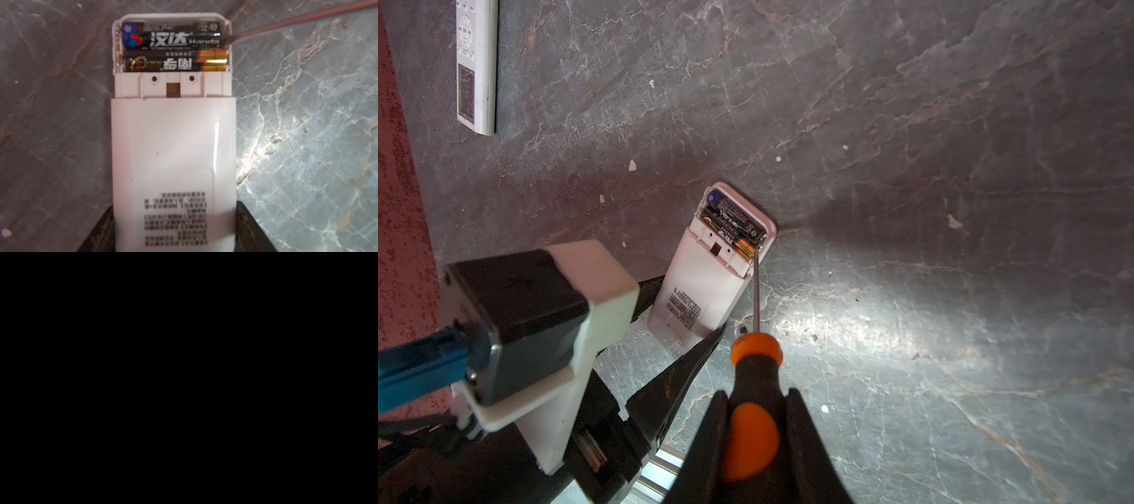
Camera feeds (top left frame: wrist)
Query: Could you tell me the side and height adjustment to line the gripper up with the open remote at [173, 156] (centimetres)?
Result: right: 0.1 cm and up: 3.3 cm
